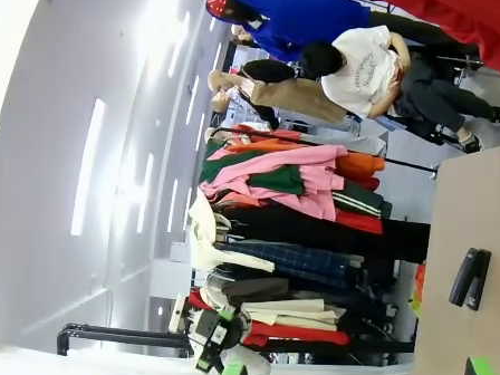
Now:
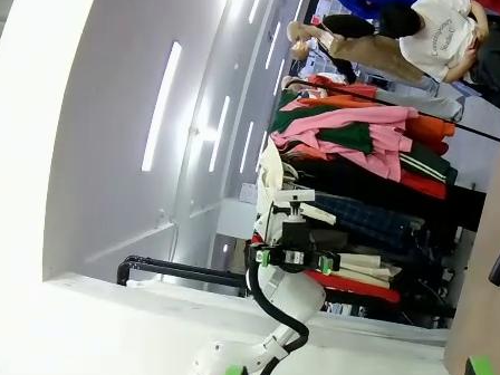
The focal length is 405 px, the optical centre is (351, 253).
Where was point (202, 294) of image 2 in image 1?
[144, 358]
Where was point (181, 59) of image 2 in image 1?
[104, 117]
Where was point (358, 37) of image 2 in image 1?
[279, 81]
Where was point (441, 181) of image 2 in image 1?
[376, 216]
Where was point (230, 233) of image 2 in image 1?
[164, 295]
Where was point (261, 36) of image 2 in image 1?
[181, 91]
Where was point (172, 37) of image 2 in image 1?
[95, 93]
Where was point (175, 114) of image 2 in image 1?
[101, 174]
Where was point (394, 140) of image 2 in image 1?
[325, 179]
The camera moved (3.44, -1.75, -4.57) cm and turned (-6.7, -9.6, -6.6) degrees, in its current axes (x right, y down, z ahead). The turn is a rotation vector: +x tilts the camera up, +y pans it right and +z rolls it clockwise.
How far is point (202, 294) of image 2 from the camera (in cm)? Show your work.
Same point in image 1: (144, 358)
Lens distortion: too large to triangulate
Depth by eye ≈ 219.2 cm
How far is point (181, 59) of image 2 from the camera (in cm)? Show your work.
Same point in image 1: (104, 117)
Lens distortion: too large to triangulate
Depth by eye ≈ 276.3 cm
